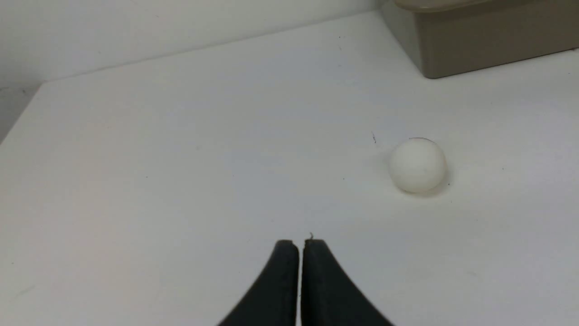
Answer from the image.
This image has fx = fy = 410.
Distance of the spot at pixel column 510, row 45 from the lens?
Relative to the camera, the spot at pixel column 510, row 45 sits at a depth of 14.9 in.
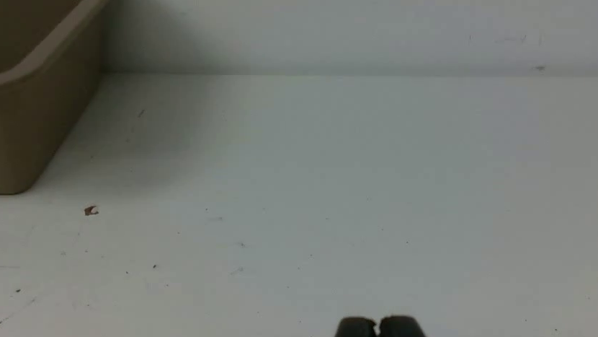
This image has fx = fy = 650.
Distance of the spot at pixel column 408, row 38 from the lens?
Relative to the camera, the spot at pixel column 408, row 38 sits at a depth of 22.9 in.
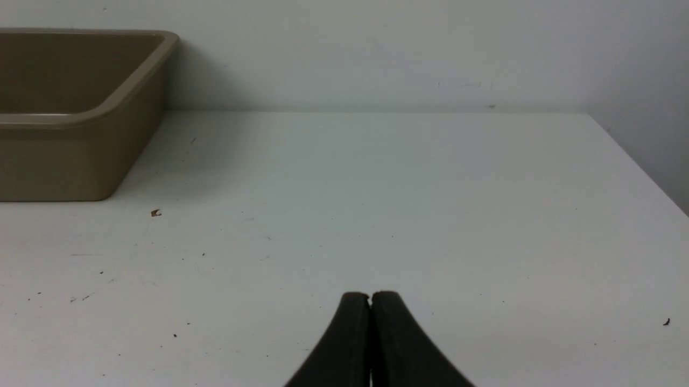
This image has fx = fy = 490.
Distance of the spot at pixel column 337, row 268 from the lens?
Relative to the camera, the spot at pixel column 337, row 268 sits at a depth of 14.3 in.
